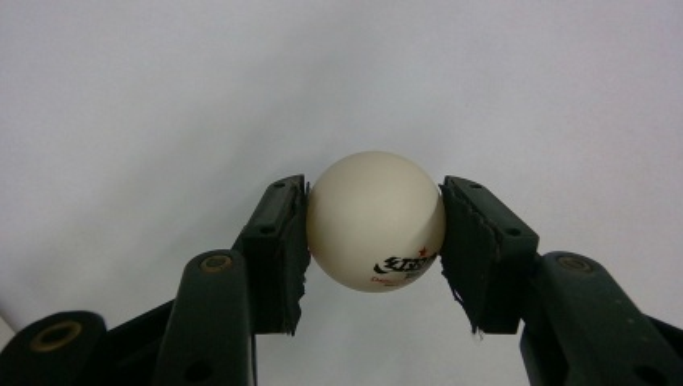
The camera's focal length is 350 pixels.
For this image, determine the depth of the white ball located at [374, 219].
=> 8 cm
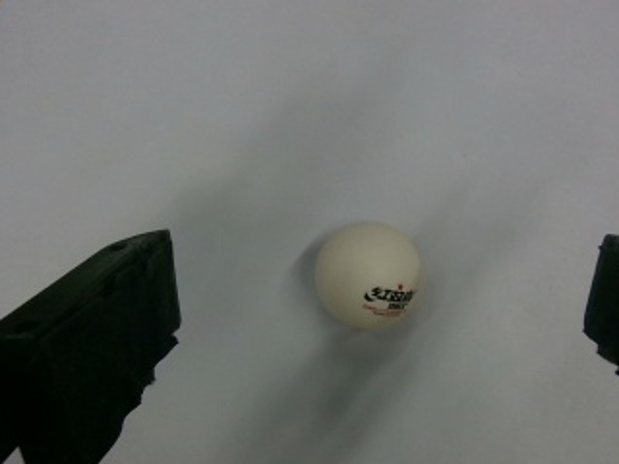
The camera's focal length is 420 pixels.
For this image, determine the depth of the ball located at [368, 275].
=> 14 cm
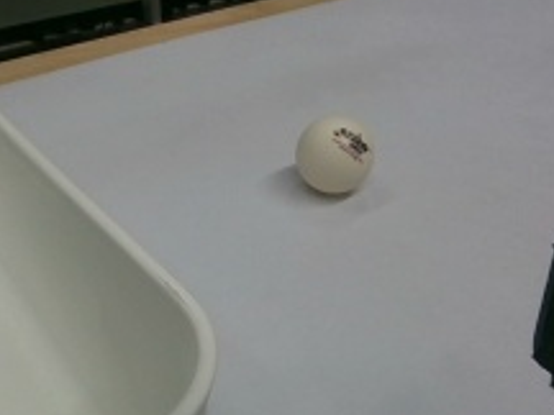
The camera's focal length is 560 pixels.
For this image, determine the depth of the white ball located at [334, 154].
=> 28 cm
